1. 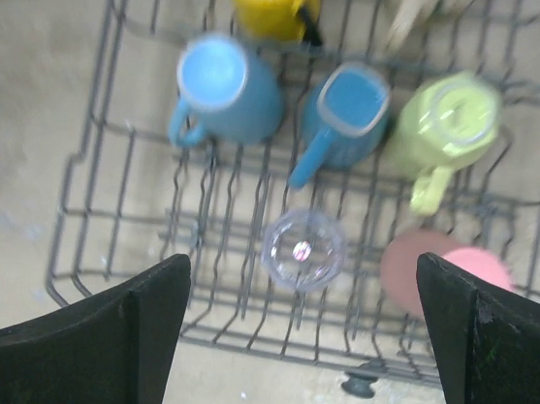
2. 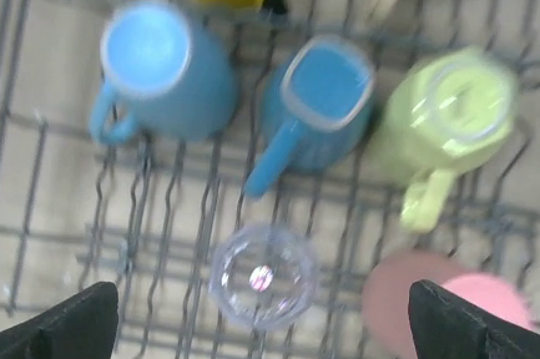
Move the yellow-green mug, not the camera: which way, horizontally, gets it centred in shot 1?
left

